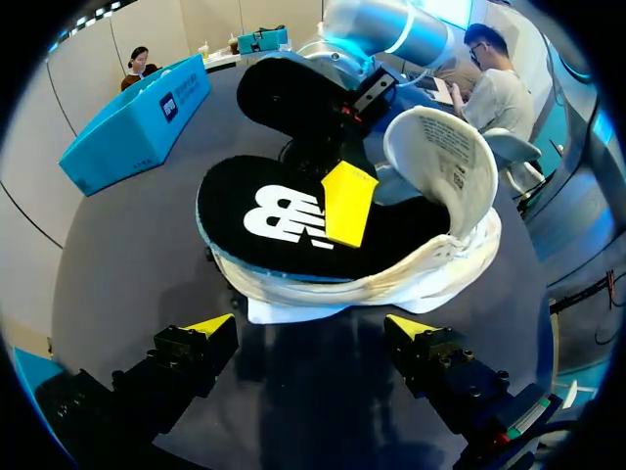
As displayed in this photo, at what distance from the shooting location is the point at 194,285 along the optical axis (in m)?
0.188

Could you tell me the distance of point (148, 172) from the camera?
0.279 meters

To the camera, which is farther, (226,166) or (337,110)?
(337,110)

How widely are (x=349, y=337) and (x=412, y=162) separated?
5.82 inches

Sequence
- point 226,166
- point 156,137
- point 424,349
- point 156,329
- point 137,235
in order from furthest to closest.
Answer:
point 156,137
point 137,235
point 156,329
point 226,166
point 424,349

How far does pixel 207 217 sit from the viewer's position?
0.074 meters

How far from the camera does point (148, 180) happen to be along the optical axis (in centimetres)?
26.9

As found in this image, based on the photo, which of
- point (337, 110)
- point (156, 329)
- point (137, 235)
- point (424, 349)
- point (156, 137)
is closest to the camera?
point (424, 349)

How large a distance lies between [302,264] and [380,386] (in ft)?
0.486

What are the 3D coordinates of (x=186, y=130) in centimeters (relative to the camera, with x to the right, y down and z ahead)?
(-26.5, -23.1, 33.6)

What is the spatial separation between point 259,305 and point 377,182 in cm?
12.4

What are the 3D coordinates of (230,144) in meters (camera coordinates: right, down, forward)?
(-0.133, -0.156, 0.295)

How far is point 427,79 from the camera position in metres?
0.873

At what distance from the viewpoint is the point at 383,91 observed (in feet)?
0.350

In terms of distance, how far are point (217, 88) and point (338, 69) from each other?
0.551 m

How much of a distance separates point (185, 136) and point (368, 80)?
0.379 meters

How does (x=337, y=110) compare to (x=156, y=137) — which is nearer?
(x=337, y=110)

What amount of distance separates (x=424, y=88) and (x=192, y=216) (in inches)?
55.63

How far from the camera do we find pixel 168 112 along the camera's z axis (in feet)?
0.894

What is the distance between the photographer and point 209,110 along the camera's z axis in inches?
14.77

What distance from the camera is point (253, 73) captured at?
111mm

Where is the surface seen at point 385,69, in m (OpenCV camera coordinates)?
(0.049, -0.112, 0.094)
